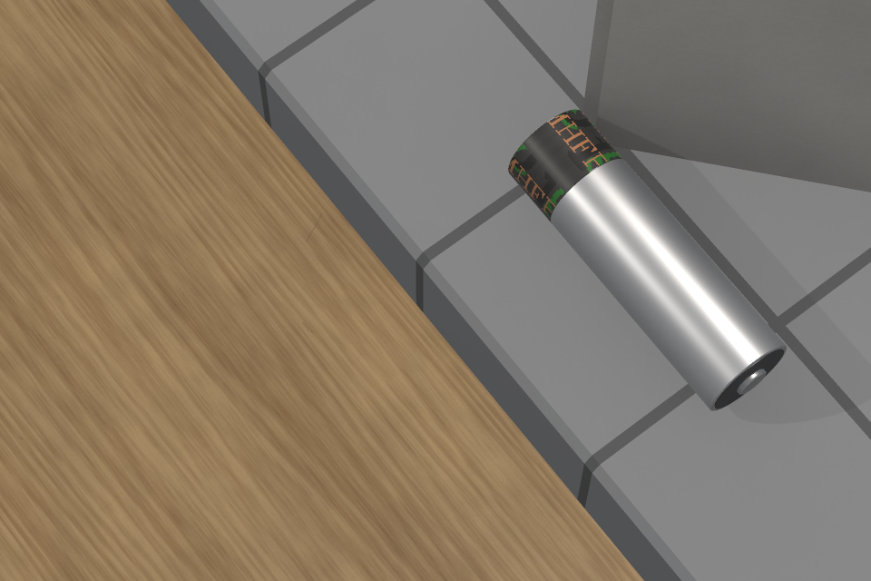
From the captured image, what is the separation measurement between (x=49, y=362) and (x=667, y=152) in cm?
78.8

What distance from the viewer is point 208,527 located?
4.094 feet

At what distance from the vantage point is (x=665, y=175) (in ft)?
1.771

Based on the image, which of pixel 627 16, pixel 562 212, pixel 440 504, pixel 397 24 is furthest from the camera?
pixel 440 504

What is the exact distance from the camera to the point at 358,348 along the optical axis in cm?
128.6

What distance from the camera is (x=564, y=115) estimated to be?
52.3 centimetres

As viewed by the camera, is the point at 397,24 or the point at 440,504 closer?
the point at 397,24

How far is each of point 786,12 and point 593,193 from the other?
0.212ft

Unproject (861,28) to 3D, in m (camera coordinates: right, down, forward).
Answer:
(0.084, -0.051, 0.473)

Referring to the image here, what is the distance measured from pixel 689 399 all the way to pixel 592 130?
6.2 centimetres

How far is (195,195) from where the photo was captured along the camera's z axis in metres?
1.319

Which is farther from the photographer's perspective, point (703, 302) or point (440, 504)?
point (440, 504)

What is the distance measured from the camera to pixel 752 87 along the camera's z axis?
0.504 m

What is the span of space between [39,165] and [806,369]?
0.861m

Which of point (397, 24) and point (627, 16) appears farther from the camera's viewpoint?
point (397, 24)

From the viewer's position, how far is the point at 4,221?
1313 millimetres

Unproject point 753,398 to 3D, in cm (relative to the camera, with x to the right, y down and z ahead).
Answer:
(6.9, 2.3, 52.0)

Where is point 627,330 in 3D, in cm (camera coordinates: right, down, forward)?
(4.2, 0.9, 52.6)

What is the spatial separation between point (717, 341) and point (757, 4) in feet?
0.241

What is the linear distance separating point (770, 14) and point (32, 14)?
3.080ft

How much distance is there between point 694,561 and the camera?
506 millimetres

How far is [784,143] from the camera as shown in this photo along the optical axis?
0.525m

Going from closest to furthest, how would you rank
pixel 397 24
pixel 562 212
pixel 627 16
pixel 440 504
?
pixel 627 16 → pixel 562 212 → pixel 397 24 → pixel 440 504
